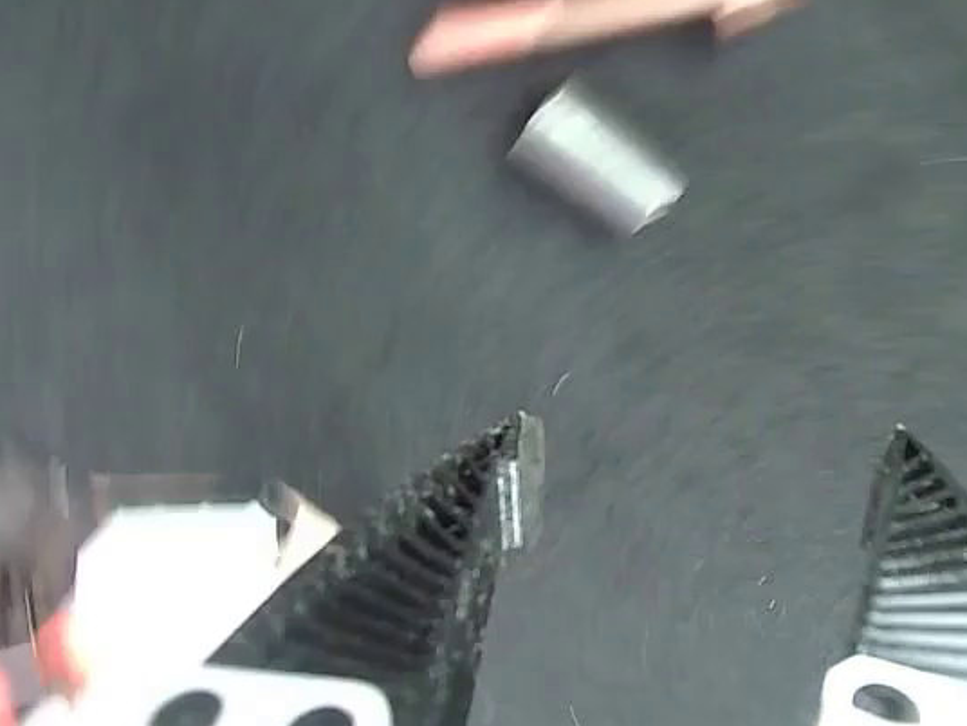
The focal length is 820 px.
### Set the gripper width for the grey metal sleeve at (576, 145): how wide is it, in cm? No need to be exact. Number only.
2

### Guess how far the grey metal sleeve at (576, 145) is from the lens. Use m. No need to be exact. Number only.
0.19

